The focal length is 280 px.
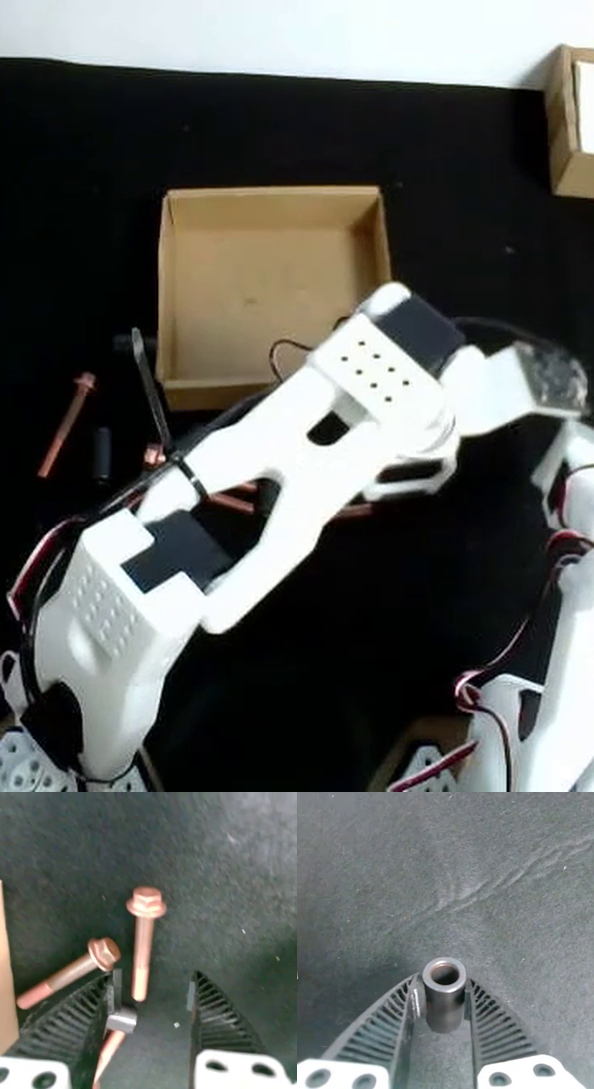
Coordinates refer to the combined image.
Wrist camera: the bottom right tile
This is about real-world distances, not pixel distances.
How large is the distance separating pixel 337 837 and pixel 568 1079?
0.228 metres

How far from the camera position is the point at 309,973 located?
20.6cm

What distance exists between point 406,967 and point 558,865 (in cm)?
13.0

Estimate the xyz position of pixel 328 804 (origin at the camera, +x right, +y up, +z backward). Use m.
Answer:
(-0.096, 0.112, -0.236)

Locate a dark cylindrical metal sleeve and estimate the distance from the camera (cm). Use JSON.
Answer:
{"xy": [443, 1009], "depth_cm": 12.7}

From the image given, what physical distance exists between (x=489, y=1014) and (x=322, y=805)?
0.226 metres

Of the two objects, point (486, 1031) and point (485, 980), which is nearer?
point (486, 1031)

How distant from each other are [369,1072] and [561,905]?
6.46 inches

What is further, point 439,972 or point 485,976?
point 485,976

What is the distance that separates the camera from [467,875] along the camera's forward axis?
20.4cm

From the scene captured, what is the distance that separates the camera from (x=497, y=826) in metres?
0.210

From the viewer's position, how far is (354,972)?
0.200m

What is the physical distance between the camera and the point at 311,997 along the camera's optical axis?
20.1cm

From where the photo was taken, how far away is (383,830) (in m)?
0.222

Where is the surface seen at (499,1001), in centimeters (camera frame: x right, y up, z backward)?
(2.1, -2.4, -10.9)

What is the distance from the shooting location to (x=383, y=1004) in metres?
0.108

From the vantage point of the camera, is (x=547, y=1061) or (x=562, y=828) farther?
(x=562, y=828)

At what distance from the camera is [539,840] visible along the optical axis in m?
0.203
